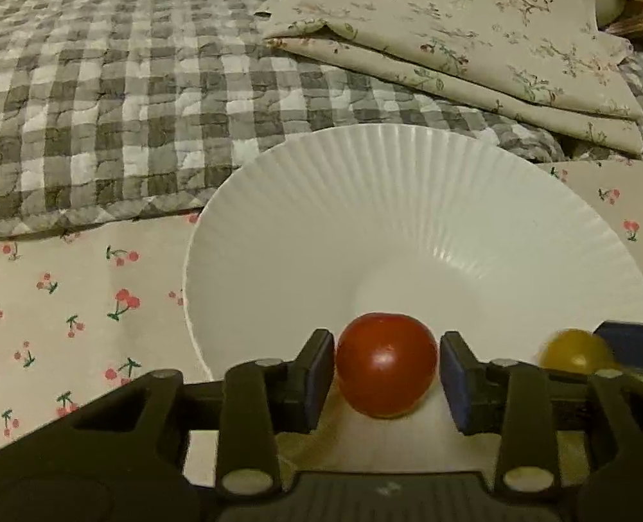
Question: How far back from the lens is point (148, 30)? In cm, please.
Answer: 29.2

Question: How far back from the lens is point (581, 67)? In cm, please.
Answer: 33.6

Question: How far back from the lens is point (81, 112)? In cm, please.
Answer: 23.6

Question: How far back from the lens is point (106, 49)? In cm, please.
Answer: 26.7

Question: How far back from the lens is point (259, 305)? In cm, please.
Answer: 19.2

